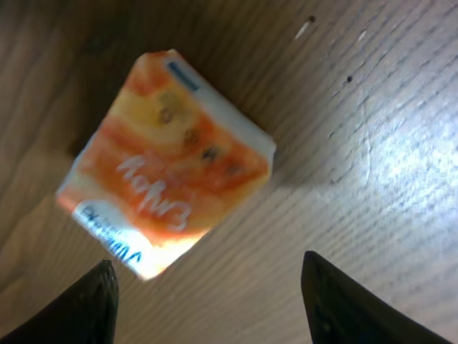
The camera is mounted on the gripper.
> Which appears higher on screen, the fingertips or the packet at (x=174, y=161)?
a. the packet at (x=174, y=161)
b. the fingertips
a.
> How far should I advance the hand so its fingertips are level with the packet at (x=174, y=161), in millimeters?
13mm.
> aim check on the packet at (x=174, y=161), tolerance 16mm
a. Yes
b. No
b.
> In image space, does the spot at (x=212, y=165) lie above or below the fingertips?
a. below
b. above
b.
